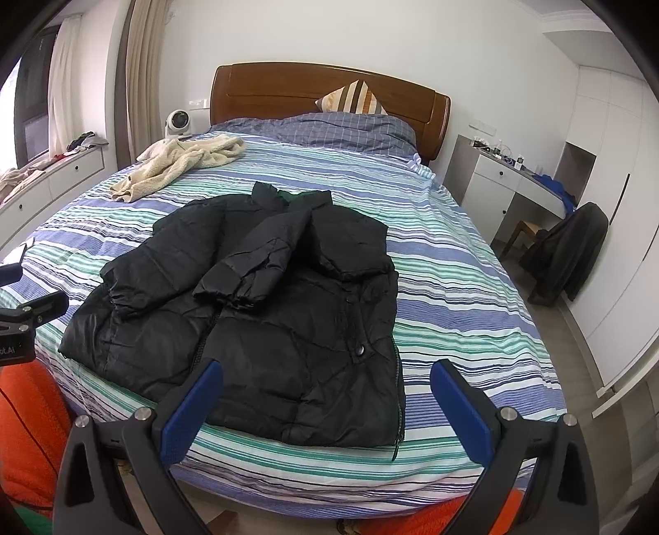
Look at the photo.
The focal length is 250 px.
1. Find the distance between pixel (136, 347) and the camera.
Depth: 24.1 centimeters.
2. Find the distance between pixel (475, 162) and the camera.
Depth: 138.7 centimeters.
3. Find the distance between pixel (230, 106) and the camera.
Depth: 151.6 centimeters.
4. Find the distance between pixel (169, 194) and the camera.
Depth: 63.9 centimeters.
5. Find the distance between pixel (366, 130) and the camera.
Depth: 137.2 centimeters.
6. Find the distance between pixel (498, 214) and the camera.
Depth: 154.8 centimeters.
